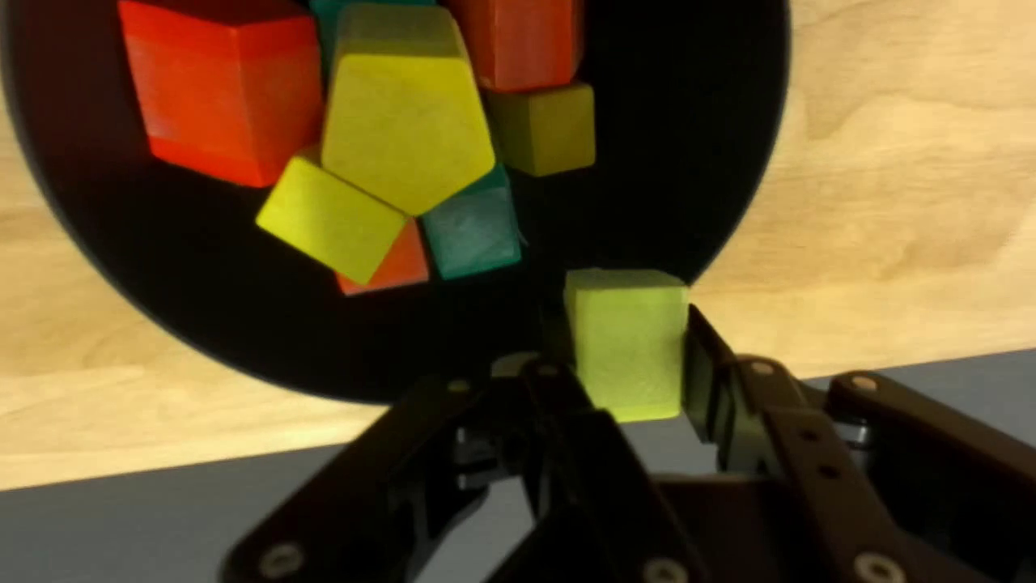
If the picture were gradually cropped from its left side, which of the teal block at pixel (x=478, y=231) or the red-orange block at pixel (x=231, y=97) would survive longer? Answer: The teal block.
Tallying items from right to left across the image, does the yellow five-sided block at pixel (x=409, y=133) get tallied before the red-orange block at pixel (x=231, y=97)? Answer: Yes.
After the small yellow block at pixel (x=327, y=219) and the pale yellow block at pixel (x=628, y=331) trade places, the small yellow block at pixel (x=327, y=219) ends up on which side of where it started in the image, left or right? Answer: Right.
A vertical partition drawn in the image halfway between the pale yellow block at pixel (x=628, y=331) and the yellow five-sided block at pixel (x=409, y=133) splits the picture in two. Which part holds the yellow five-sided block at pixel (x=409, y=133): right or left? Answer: Left.
